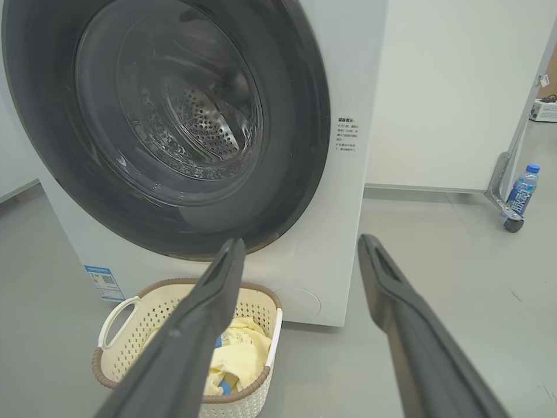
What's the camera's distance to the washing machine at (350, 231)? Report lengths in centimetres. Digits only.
46.9
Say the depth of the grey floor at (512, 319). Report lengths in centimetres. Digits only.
62.0
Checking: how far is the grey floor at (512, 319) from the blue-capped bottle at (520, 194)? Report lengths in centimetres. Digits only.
54.4
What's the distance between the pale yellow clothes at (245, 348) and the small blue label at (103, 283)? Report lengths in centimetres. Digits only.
36.3
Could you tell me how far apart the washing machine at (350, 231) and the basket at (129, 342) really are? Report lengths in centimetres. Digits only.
43.3
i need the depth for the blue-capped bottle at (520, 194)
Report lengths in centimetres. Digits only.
94.0
